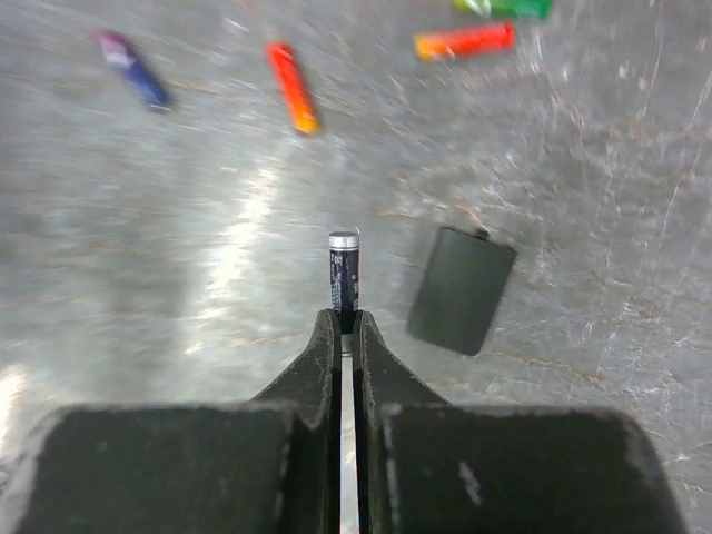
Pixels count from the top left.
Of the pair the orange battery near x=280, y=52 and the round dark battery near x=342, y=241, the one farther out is the orange battery.
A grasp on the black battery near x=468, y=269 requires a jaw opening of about 0.04 meters.
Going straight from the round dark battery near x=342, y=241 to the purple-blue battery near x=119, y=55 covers 0.16 meters.
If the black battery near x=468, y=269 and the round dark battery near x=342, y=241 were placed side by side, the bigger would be the black battery.
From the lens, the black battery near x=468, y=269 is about 0.21 meters away.
